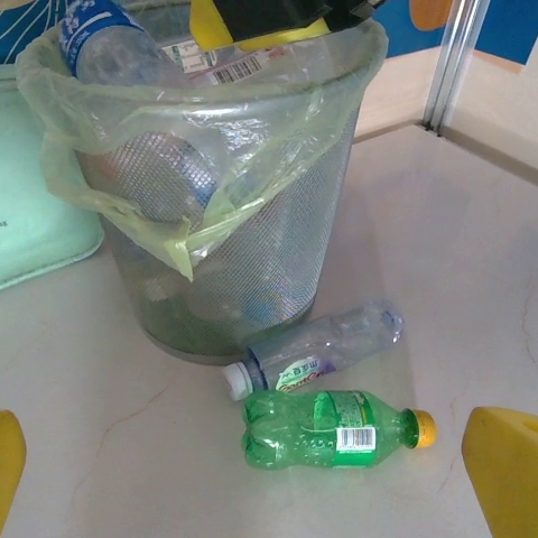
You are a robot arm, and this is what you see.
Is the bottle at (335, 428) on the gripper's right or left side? Right!
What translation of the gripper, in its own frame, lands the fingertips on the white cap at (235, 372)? Left 2 millimeters, down 183 millimeters, forward 246 millimeters.
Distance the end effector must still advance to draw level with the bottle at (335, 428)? Roughly 183 millimeters.
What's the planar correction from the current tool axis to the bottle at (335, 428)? Right 75 millimeters, down 186 millimeters.
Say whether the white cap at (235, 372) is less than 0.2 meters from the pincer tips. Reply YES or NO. NO
